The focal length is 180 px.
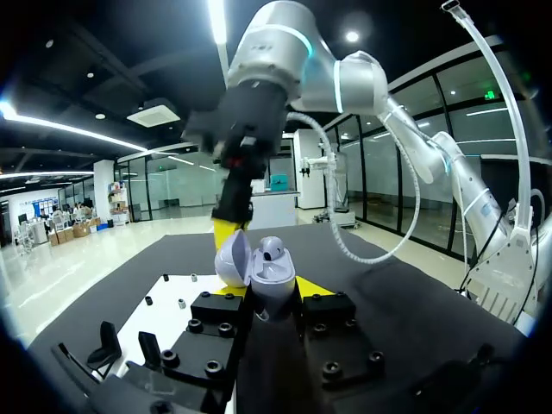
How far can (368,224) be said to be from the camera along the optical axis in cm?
308.0

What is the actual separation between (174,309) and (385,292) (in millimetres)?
313

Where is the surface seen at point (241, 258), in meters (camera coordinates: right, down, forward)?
(-0.023, 0.029, 0.106)

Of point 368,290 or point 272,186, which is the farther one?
point 272,186

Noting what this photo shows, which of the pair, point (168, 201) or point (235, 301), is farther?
point (168, 201)

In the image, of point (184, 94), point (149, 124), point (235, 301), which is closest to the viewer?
point (235, 301)

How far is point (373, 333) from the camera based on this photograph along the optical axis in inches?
5.94

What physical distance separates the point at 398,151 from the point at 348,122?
5.330 ft

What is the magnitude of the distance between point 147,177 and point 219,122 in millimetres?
6021

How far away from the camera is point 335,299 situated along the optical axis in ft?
0.283

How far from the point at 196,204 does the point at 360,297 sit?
5170mm

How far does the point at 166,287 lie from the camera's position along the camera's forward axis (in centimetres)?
25.4

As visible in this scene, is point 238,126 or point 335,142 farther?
point 335,142

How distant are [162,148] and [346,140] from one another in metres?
5.085

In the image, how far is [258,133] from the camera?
155mm

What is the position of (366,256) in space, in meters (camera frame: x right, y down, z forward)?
(0.194, 0.103, 0.360)

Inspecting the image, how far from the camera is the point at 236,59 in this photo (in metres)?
0.152

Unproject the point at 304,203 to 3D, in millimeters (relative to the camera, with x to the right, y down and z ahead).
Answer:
(647, -178, 4595)

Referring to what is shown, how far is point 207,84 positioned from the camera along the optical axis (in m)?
2.378

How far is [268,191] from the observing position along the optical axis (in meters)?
2.848

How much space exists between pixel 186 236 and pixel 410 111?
3.083 m

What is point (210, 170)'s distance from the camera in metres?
4.780

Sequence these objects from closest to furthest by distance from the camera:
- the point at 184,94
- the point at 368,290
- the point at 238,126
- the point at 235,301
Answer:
the point at 235,301 < the point at 238,126 < the point at 368,290 < the point at 184,94
